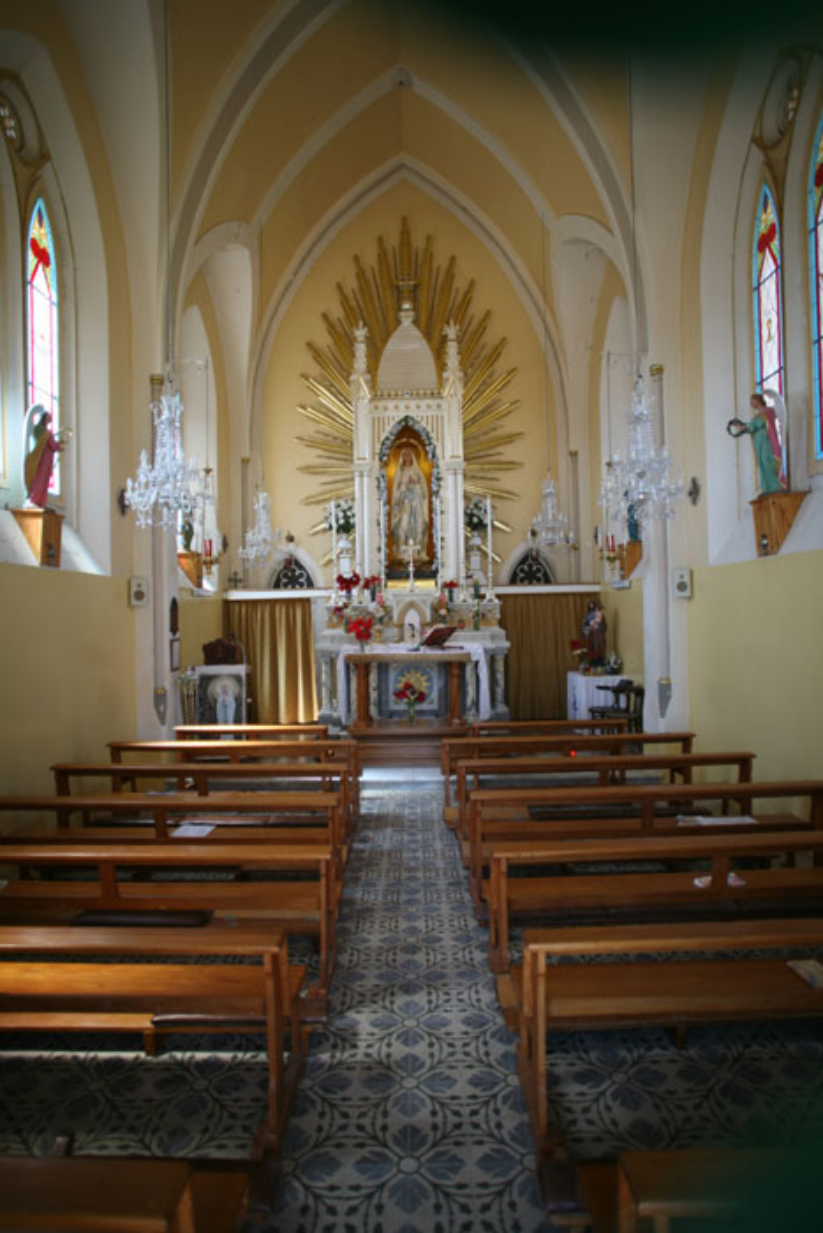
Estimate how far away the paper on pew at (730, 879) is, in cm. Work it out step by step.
Edge pixels: (692, 883), (745, 880)
Real span ≈ 26.8 cm
Span in the image = sqrt((745 - 692)^2 + (883 - 880)^2) = 53 px
Focal length ≈ 820 px
Distance = focal length * real span / span in the image = 820 * 26.8 / 53 = 414.6 cm
